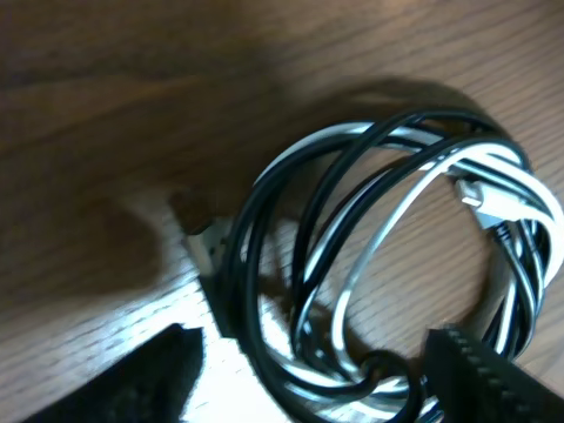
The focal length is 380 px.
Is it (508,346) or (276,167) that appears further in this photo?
(508,346)

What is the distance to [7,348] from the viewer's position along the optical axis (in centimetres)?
10.4

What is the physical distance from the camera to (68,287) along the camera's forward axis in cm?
10.5

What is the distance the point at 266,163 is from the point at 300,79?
0.026 metres

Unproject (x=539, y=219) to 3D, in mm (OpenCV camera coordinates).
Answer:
(93, 3, 130)

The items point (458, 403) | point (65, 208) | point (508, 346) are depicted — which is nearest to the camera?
point (458, 403)

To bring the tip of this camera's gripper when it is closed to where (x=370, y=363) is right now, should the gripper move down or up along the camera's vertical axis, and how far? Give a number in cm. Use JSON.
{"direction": "down", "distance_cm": 2.3}

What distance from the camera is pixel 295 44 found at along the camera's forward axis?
0.353 ft

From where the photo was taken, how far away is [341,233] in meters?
0.109

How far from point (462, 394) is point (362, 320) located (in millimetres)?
62

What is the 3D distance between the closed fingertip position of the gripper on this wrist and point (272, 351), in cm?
3.4

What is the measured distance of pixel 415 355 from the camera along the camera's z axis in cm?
15.3

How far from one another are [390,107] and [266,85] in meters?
0.042

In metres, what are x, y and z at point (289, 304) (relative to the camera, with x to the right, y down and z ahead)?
(0.003, 0.031, 0.128)

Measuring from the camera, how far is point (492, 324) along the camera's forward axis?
0.152 m

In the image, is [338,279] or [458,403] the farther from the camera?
[338,279]

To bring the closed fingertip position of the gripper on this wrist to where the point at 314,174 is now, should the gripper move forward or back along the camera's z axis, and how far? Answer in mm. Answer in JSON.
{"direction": "forward", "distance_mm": 24}

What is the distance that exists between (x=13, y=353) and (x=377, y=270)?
0.362ft

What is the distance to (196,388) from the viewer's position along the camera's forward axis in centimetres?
12.5

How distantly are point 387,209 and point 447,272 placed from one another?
4.2cm

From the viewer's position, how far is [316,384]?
0.400ft

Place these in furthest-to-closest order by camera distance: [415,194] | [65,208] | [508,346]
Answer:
[508,346] > [415,194] > [65,208]

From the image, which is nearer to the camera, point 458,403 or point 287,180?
point 458,403

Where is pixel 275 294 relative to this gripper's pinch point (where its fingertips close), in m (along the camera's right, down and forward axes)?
(-0.009, -0.007, 0.030)

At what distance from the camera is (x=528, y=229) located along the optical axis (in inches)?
5.29

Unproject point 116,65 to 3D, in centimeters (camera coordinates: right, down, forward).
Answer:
(-4.0, -3.6, 9.6)

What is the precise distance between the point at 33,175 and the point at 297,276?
0.240 feet
